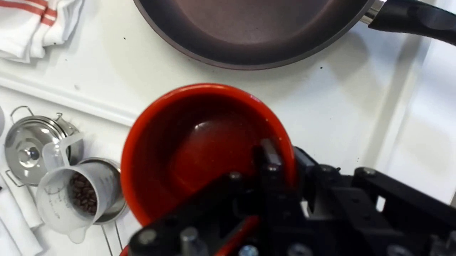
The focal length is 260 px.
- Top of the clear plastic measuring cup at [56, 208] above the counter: 0.085 m
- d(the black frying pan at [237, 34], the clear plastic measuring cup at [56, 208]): 0.332 m
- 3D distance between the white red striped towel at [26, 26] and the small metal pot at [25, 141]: 0.166 m
